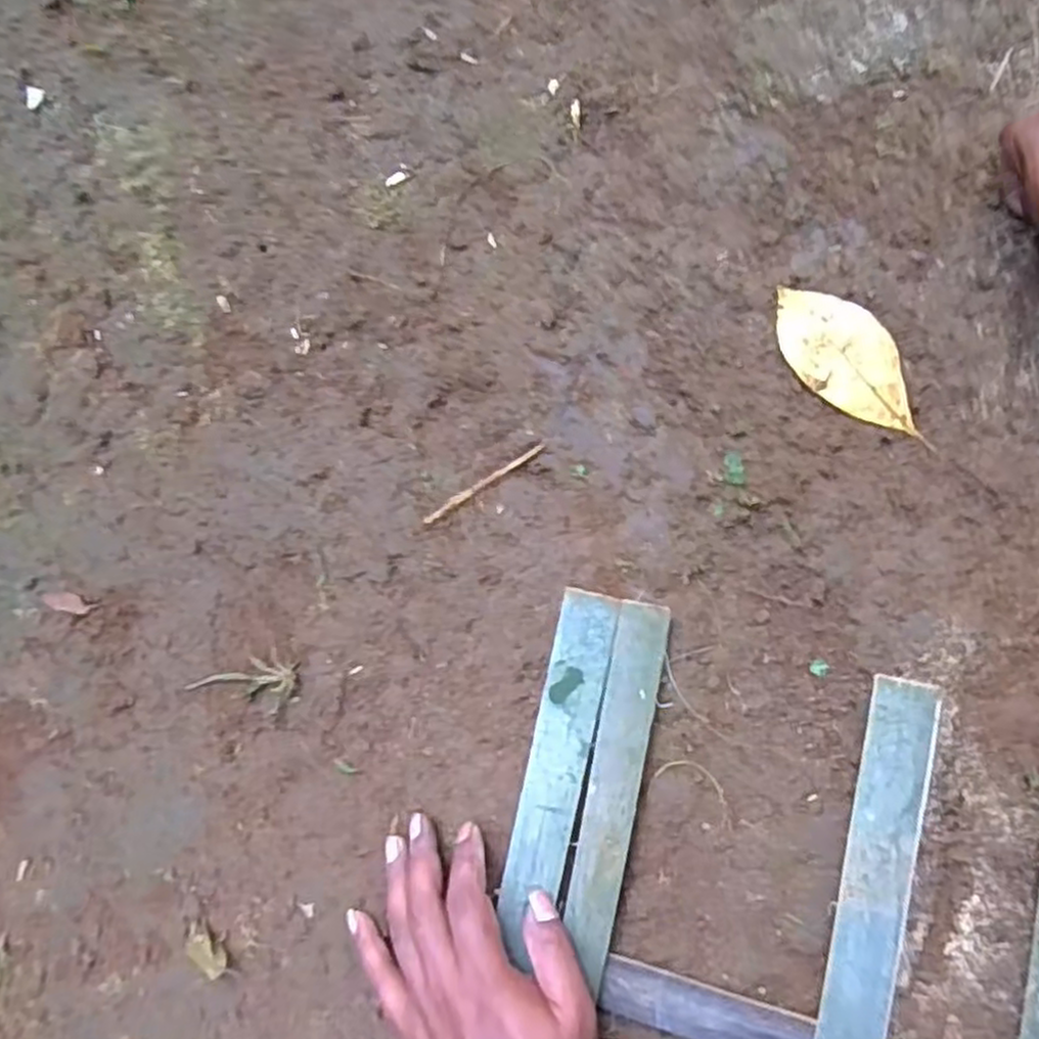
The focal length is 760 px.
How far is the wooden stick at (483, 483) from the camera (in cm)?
45.9
